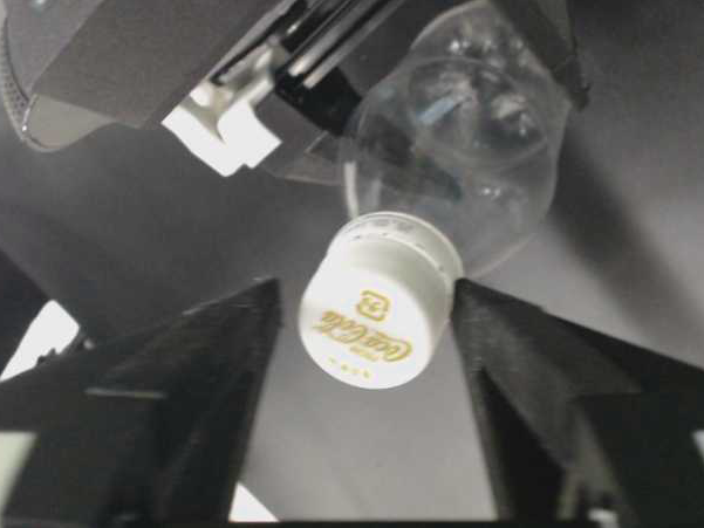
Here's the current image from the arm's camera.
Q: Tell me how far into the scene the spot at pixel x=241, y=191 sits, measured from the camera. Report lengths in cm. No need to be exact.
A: 39
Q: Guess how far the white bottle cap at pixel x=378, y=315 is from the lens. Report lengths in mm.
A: 152
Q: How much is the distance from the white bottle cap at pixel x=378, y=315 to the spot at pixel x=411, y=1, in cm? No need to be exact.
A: 20
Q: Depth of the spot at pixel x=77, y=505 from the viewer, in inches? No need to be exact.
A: 3
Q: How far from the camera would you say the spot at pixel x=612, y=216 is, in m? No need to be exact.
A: 0.33
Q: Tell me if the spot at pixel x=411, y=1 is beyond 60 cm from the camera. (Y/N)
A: N
